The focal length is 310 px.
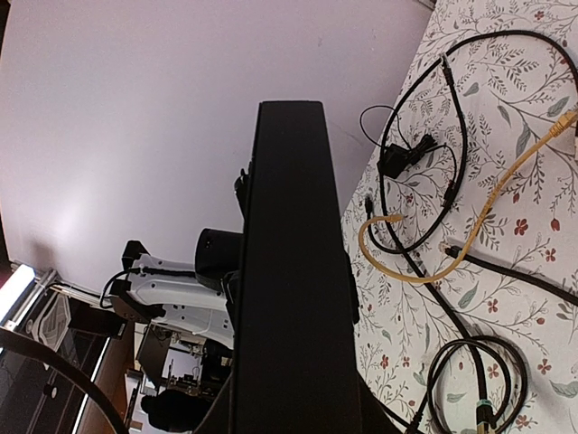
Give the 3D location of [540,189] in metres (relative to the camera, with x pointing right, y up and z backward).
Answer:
(0.232, 0.024, -0.220)

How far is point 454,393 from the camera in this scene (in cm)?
24.4

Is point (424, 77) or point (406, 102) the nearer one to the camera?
point (424, 77)

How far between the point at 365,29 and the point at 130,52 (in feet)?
1.595

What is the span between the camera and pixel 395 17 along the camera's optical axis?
0.529 metres

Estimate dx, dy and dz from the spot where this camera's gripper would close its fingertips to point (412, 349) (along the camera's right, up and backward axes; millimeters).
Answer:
(148, -111, -239)

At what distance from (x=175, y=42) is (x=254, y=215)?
599 millimetres

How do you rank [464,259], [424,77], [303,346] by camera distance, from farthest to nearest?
[424,77]
[464,259]
[303,346]

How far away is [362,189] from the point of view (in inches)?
23.82

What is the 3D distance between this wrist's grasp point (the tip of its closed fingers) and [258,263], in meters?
0.046

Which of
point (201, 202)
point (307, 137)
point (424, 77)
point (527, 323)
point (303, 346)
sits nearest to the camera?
point (303, 346)

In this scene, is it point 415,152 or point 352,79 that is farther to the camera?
point 352,79

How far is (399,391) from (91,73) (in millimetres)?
794

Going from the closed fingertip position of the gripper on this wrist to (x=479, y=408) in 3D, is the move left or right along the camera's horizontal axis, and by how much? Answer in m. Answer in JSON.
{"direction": "right", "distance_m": 0.161}

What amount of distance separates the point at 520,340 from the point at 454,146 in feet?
0.845

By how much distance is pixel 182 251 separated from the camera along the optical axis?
755mm

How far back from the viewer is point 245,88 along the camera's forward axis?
584 mm

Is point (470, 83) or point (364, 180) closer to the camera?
point (470, 83)

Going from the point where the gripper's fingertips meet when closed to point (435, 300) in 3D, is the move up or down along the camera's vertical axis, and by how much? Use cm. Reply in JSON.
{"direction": "down", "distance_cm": 4.7}

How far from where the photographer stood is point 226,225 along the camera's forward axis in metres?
0.731

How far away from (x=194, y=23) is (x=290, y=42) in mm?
196

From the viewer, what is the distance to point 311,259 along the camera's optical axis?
0.245 ft

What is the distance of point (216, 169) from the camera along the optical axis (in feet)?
2.172

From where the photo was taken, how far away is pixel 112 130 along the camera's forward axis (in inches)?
23.24

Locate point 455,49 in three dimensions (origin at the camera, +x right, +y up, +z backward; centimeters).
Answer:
(26.0, 26.0, -38.8)

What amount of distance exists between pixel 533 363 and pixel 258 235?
257mm

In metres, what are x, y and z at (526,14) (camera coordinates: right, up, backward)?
(0.293, 0.249, -0.246)
